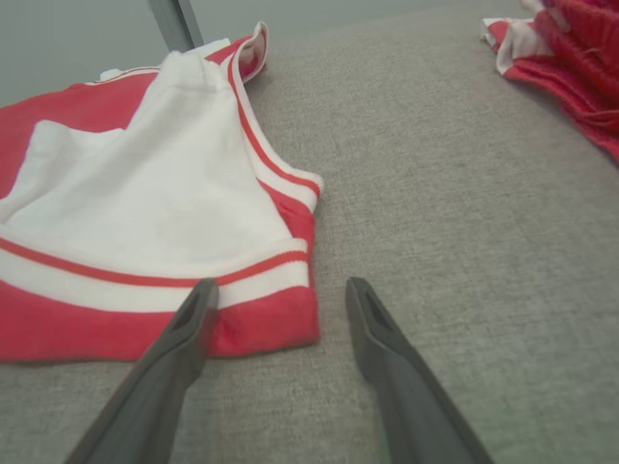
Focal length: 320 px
At what distance from the camera does point (553,387) appear? No need to be exact.
=> About 82 millimetres
What is the Euclidean distance between point (363,276) and point (579,374)? No need to be exact.
=> About 60 millimetres
Camera distance of point (256,370)? No need to be exact.
=> About 90 millimetres
Give the depth of point (28,397) relative to the camera. No need to be exact.
=> About 91 millimetres
